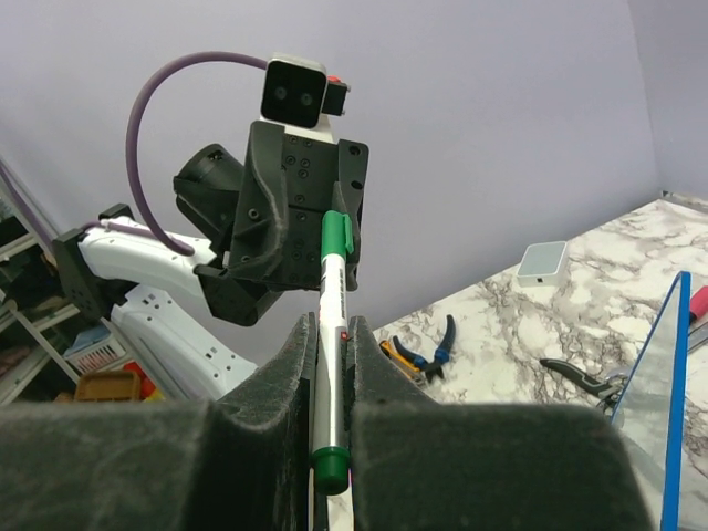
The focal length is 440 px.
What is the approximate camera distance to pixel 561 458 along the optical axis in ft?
0.109

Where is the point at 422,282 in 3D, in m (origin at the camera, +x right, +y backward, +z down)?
(0.127, -0.853, 0.027)

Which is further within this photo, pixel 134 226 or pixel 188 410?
pixel 134 226

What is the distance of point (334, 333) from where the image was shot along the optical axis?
13.8 centimetres

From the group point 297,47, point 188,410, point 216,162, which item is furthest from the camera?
point 297,47

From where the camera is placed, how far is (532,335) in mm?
635

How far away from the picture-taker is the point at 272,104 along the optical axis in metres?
0.300

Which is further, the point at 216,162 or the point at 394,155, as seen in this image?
the point at 394,155

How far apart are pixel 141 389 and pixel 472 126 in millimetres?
2116

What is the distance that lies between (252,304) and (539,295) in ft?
1.649

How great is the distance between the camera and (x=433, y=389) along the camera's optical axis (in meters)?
0.631

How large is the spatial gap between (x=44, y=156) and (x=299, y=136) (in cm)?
61.6

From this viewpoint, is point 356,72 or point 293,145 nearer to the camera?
point 293,145

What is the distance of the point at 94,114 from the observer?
2.206 ft

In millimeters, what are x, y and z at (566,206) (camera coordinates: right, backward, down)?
(403, -828, -120)

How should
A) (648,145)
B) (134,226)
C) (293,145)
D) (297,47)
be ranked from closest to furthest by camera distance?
(293,145) → (134,226) → (297,47) → (648,145)

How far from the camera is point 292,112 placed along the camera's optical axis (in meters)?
0.304

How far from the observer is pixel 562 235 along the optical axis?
85.0cm

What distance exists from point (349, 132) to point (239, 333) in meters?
0.441

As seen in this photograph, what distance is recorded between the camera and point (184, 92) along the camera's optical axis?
0.675 meters

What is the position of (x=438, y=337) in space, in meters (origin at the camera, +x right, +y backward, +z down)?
(0.136, -0.727, 0.116)

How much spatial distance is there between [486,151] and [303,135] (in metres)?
0.548

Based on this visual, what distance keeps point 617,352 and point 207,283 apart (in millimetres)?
498
